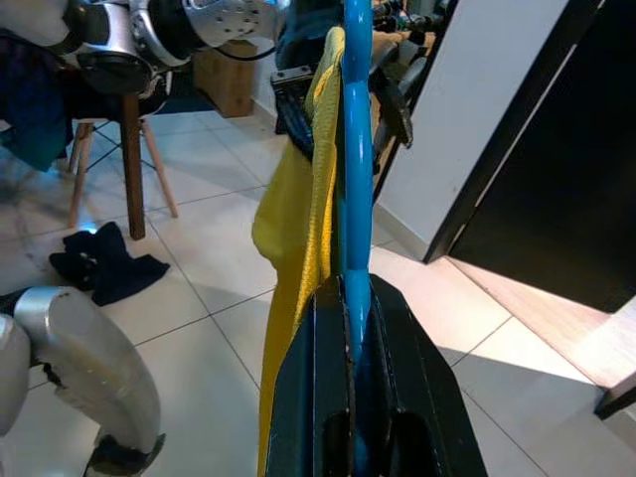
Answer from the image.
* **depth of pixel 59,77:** 94.5 centimeters
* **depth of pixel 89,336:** 45.3 centimeters
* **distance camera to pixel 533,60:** 104.8 centimeters
